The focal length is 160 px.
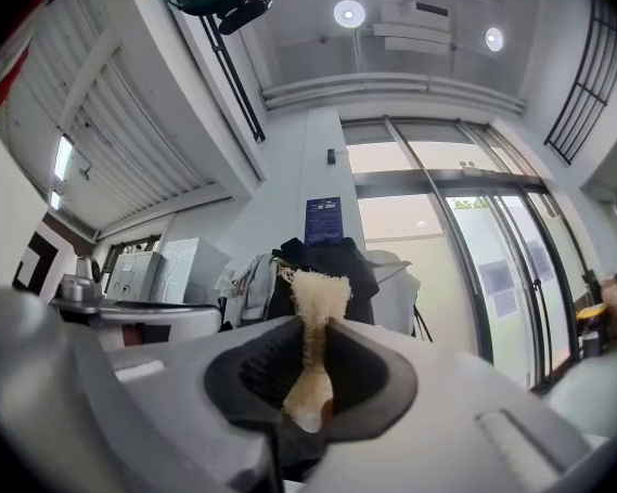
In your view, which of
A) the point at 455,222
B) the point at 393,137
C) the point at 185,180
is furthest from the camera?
the point at 393,137

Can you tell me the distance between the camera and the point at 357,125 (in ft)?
8.788

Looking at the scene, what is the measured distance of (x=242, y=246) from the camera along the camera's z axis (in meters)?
1.374

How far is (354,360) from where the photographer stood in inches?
3.02

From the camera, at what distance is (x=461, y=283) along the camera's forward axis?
1.118m

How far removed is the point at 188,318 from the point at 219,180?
1.704m

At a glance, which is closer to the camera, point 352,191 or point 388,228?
point 352,191

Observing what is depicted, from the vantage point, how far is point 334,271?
0.641m

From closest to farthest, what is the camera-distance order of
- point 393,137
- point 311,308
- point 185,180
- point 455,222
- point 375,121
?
1. point 311,308
2. point 455,222
3. point 185,180
4. point 393,137
5. point 375,121

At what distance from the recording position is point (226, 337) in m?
0.074

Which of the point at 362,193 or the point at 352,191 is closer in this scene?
the point at 352,191

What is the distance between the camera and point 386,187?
5.650 ft

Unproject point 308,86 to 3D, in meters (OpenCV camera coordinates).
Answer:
(-0.042, -2.993, 2.261)

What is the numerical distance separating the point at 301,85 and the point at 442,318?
3.996m

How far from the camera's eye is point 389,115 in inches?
98.83

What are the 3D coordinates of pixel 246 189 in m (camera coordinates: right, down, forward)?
(-0.638, -0.581, 1.561)

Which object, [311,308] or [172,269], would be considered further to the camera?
[172,269]

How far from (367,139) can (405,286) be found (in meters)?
2.741

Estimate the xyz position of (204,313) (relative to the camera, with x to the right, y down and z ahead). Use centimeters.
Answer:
(-9.7, 6.3, 13.4)

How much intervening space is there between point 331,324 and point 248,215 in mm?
1606

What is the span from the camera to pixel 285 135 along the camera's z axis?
2.172 metres

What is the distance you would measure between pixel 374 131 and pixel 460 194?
194.5 centimetres

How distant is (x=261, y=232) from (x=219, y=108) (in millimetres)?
1190
